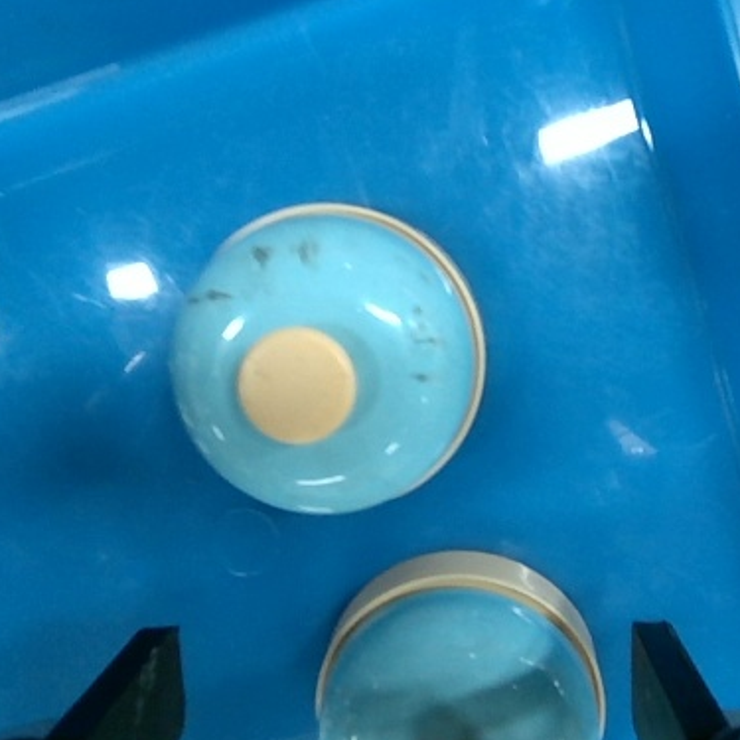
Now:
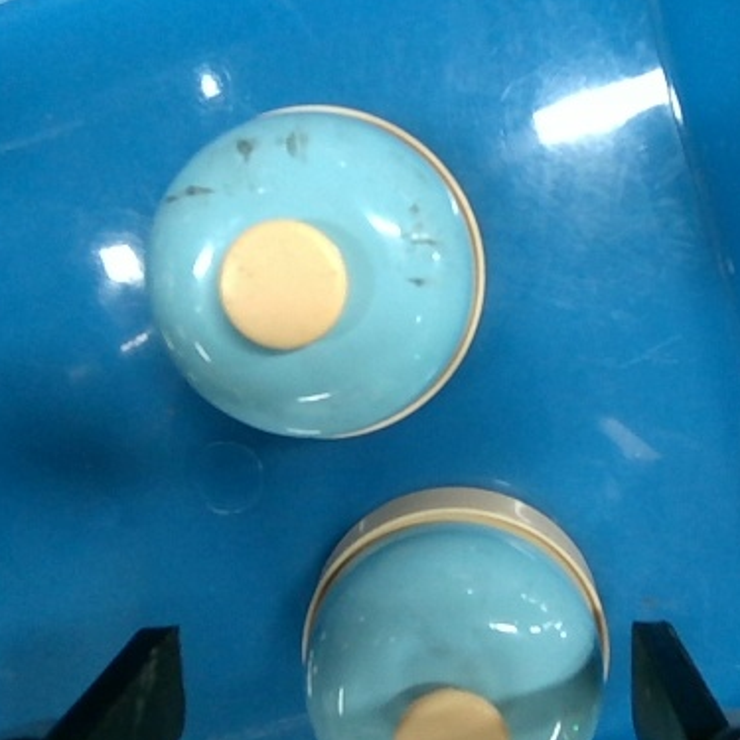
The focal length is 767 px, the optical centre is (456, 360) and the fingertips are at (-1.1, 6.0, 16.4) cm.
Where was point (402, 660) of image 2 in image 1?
[410, 723]
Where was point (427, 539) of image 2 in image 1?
[433, 604]
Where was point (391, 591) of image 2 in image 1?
[401, 655]
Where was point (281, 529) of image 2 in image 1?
[296, 586]
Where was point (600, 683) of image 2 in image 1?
[595, 738]
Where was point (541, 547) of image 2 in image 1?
[539, 611]
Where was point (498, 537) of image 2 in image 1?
[499, 602]
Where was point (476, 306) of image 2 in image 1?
[478, 385]
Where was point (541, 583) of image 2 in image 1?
[538, 645]
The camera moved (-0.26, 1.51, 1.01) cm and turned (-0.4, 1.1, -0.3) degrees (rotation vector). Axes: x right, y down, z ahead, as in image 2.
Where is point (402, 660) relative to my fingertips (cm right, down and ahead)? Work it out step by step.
In image 1: (410, 723)
Lens distortion: small
Corrected for the turn = (410, 723) rotated by (0.4, -1.1, 0.3) degrees = (393, 717)
Shift in y = 717 - 660 = 57 px
Pixels from centre = 717 - 360 = 357 px
Depth = (focal length × move down - pixels from centre × move ahead) / shift = (767 × 1.51 - 357 × 1.01) / 57 = (1158.17 - 360.57) / 57 = 797.6 / 57 = 14.0 cm
Right of the camera = (x - centre x) × depth / focal length = (402 - 456) × 14.0 / 767 = -1.0 cm
Down from the camera = (y - centre y) × depth / focal length = (660 - 360) × 14.0 / 767 = 5.5 cm
From the fingertips = (right, down, depth) - fingertips = (-1.0, 5.5, 14.0) - (-1.1, 6.0, 16.4) = (0.1, -0.5, -2.4) cm
Would closing now pinch that exact spot? yes
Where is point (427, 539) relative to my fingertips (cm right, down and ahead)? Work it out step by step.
In image 1: (433, 604)
Lens distortion: small
Corrected for the turn = (433, 604) rotated by (0.4, -1.1, 0.3) degrees = (417, 598)
Shift in y = 598 - 539 = 59 px
Pixels from centre = 598 - 360 = 238 px
Depth = (focal length × move down - pixels from centre × move ahead) / shift = (767 × 1.51 - 238 × 1.01) / 59 = (1158.17 - 240.38) / 59 = 917.79 / 59 = 15.6 cm
Right of the camera = (x - centre x) × depth / focal length = (427 - 456) × 15.6 / 767 = -0.6 cm
Down from the camera = (y - centre y) × depth / focal length = (539 - 360) × 15.6 / 767 = 3.6 cm
From the fingertips = (right, down, depth) - fingertips = (-0.6, 3.6, 15.6) - (-1.1, 6.0, 16.4) = (0.5, -2.4, -0.8) cm
Would closing now pinch that exact spot? no
